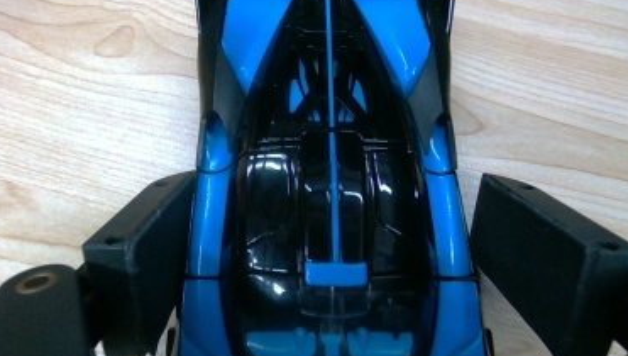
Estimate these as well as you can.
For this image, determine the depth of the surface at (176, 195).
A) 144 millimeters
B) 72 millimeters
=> B)
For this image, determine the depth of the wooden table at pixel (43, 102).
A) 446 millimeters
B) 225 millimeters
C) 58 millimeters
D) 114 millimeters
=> D)
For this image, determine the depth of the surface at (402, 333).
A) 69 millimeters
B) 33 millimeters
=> A)
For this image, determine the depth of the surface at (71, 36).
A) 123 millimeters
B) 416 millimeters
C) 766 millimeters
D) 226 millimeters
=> A)
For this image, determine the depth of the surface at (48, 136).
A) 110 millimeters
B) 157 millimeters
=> A)
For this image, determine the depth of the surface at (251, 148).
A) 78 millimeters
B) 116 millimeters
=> A)
